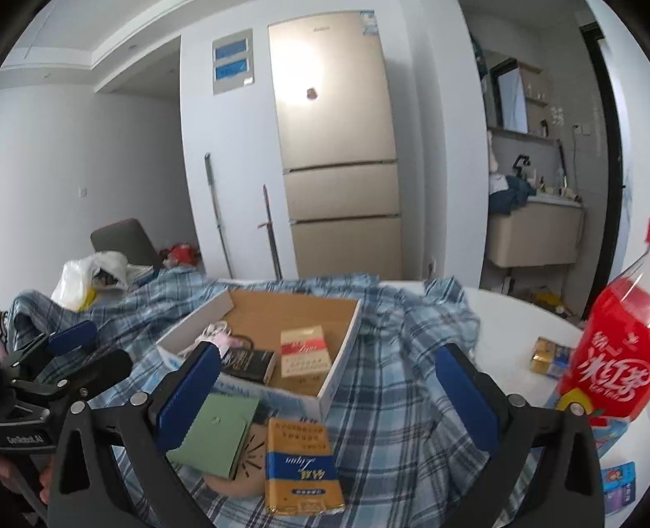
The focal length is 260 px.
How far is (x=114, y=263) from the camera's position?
491mm

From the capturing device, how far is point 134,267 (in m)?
0.618

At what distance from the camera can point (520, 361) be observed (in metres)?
0.242

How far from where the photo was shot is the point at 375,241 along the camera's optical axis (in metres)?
1.194

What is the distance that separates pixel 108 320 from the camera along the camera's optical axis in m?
0.350

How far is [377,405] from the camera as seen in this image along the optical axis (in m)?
0.232

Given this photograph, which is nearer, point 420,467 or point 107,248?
point 420,467

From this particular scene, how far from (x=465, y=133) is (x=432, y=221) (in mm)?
580

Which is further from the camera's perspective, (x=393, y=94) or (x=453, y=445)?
(x=393, y=94)

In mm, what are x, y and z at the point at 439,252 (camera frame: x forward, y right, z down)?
(1355, 650, -70)

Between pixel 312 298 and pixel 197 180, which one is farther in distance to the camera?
pixel 197 180

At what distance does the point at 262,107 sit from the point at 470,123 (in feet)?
4.188

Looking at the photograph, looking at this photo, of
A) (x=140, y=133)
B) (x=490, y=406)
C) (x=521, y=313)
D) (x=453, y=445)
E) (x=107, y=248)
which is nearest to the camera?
(x=490, y=406)

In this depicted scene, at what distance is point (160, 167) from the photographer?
2.725 m

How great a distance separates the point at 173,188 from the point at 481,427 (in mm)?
3808

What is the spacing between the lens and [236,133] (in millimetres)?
1543

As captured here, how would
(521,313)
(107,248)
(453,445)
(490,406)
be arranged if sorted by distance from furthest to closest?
(107,248)
(521,313)
(453,445)
(490,406)

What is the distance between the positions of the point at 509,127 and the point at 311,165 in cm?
150.7

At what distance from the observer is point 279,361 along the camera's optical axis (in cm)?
30.9

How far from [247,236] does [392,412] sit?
1.758 metres

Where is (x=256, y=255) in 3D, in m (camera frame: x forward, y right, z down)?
(1.870, -0.512, -0.065)

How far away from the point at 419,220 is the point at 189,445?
67.96 inches

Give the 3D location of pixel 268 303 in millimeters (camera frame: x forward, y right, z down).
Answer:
(417, -93, 65)
